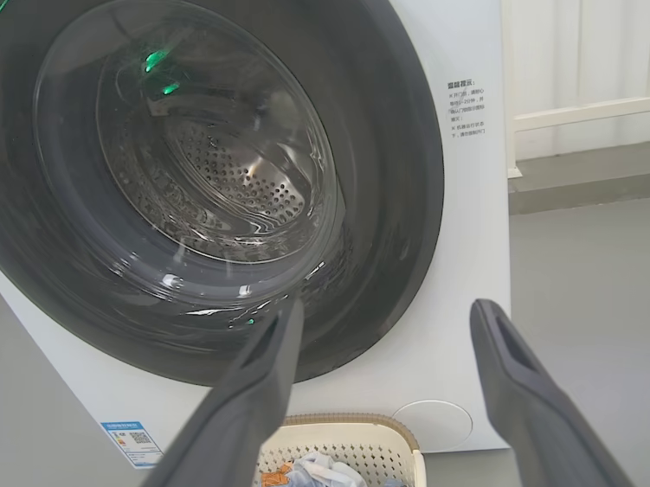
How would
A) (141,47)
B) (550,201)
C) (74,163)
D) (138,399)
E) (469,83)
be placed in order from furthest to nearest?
(550,201), (138,399), (74,163), (141,47), (469,83)

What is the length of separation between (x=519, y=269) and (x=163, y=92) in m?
0.825

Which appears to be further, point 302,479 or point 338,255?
point 302,479

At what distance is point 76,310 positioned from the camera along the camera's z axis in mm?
498

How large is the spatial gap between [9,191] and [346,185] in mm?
339

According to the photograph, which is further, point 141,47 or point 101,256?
point 101,256

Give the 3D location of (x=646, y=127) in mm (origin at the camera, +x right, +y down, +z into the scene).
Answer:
(1014, -372, 1251)

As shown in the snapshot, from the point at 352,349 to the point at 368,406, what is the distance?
0.475 feet

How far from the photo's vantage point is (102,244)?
0.502 m

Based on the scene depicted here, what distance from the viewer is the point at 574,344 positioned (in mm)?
706

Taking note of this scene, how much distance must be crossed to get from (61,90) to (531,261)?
3.052 ft

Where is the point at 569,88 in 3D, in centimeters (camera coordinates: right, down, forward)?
(70.5, -45.0, 118.3)

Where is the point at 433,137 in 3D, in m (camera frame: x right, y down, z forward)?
(0.083, -0.082, 0.327)

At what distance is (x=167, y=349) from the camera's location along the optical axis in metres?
0.502

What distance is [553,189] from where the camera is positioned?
114.2 cm

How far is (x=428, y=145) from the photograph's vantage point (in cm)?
32.9

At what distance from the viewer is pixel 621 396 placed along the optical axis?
587 millimetres

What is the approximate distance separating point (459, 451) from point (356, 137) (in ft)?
1.501

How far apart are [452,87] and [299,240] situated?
221mm

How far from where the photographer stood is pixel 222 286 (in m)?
0.513

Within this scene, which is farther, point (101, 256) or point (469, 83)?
point (101, 256)

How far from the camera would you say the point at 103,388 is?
0.596m

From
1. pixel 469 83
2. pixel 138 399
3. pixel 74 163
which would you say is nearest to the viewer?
pixel 469 83
